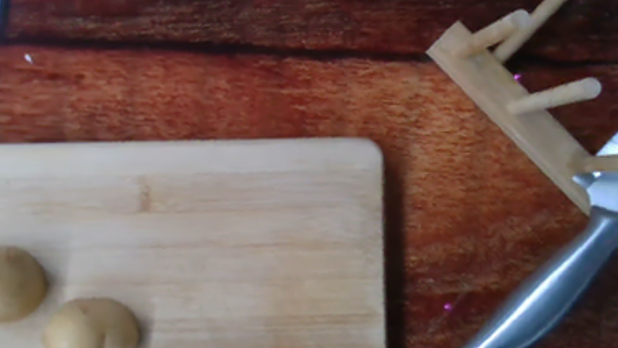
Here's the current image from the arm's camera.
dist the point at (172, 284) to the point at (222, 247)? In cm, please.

Roughly 3.4 centimeters in a straight line.

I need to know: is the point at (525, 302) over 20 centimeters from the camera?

yes

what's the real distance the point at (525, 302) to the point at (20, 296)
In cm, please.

About 26.4 centimeters apart.

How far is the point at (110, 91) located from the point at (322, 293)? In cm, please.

Close to 16.4 centimeters.

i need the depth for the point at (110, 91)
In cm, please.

Estimated at 41.4 centimeters.

